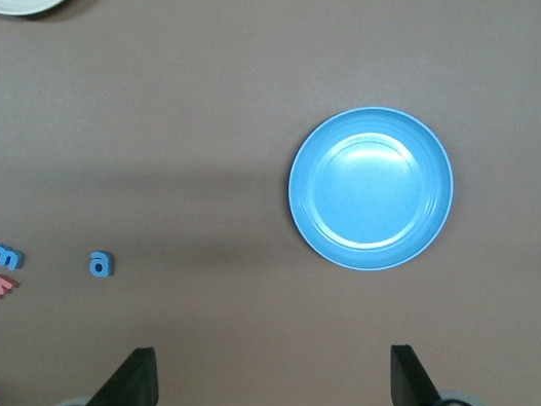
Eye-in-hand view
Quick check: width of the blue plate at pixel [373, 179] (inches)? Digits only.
8

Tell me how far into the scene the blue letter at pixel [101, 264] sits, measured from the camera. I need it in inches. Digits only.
20

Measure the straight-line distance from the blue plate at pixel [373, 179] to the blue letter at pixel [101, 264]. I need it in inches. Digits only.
14

